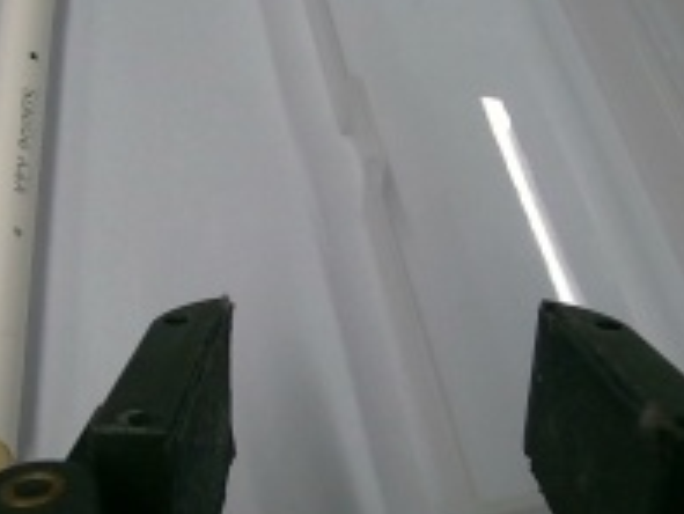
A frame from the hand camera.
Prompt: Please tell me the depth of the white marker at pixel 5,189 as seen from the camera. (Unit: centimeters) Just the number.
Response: 16.0

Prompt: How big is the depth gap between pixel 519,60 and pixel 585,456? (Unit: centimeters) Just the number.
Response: 11.3

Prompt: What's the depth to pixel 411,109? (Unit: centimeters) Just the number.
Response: 19.0

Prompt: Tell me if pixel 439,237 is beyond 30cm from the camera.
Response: no

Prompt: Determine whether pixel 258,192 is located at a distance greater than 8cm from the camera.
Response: yes

